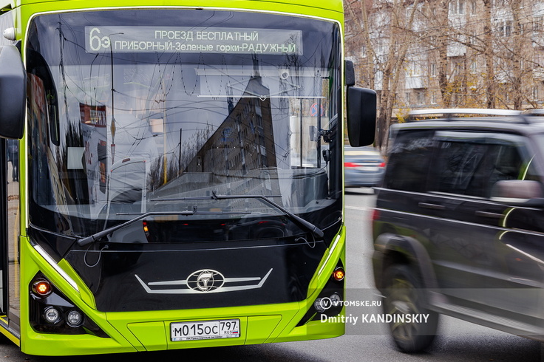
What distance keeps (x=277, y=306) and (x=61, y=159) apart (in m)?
1.88

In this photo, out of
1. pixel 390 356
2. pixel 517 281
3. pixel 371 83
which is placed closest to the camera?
pixel 517 281

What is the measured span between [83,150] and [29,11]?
3.47ft

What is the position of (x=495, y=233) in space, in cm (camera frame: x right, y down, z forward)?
(158, 37, 631)

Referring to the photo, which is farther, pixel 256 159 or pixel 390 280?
pixel 390 280

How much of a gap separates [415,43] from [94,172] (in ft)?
121

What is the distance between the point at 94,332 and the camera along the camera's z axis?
20.3ft

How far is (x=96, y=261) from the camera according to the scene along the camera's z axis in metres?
6.19

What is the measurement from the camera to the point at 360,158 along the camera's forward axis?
29772 millimetres

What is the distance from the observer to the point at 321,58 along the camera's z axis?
22.1 feet

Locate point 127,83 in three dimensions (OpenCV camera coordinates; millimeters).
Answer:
(-1015, -682, 6275)

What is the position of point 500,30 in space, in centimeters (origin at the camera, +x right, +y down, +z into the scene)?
(906, -596, 3534)

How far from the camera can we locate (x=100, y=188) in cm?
621

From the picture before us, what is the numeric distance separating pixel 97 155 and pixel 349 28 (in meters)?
44.8

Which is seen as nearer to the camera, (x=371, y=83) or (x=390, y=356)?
(x=390, y=356)

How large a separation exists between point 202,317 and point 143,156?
1222 millimetres

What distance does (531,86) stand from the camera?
3294 cm

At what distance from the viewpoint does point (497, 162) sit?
6497 mm

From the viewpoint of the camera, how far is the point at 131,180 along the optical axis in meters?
6.24

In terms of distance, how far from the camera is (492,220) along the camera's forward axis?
636 centimetres

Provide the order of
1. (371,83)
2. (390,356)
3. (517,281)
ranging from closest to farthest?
(517,281) → (390,356) → (371,83)

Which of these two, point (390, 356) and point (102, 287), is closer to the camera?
point (102, 287)

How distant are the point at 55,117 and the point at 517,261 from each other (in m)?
3.35
